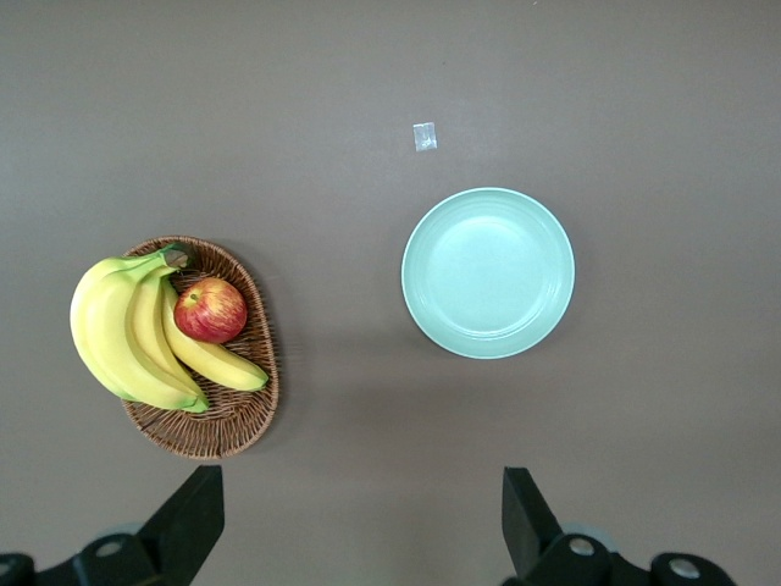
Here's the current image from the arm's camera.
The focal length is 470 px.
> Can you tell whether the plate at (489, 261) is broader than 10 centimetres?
yes
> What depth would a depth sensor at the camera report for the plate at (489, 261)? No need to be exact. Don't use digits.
fifty-six centimetres
